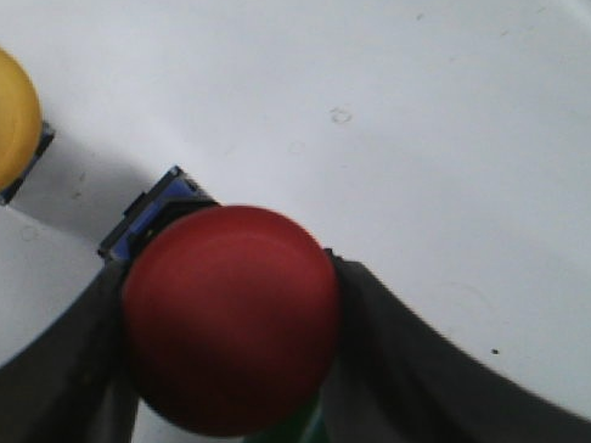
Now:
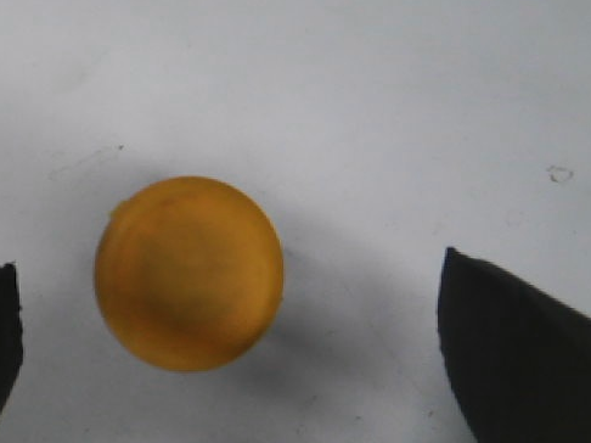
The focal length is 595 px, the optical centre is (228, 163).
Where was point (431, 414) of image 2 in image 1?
hidden
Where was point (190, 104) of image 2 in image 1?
out of view
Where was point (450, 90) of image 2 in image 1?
[258, 29]
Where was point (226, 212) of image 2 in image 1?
out of view
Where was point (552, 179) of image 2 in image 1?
[334, 120]
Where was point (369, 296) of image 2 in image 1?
hidden
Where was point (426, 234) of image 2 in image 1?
[219, 151]
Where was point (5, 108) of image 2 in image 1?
out of view
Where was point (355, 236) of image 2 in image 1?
[155, 145]
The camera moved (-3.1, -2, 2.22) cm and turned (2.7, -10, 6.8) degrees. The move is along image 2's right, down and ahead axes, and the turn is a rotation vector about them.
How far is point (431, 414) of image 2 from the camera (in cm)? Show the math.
Match in image 1: hidden, so can't triangulate
Depth by eye ≈ 19.8 cm
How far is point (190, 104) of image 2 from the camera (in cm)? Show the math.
Match in image 1: out of view, so can't triangulate
Depth by eye ≈ 20.0 cm
